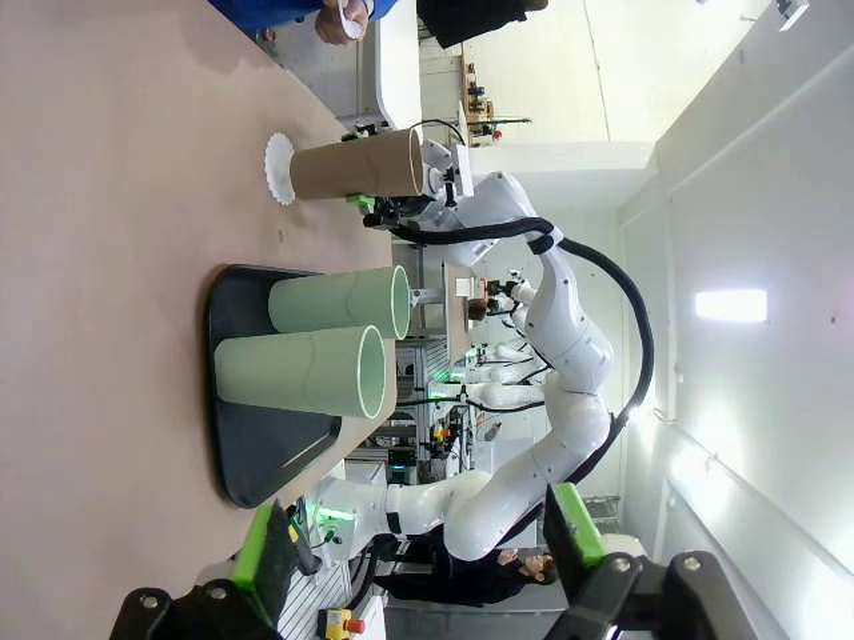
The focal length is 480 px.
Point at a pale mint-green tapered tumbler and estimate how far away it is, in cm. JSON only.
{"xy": [330, 370], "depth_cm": 40.7}
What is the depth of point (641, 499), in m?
4.594
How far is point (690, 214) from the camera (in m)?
3.454
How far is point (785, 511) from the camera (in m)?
2.033
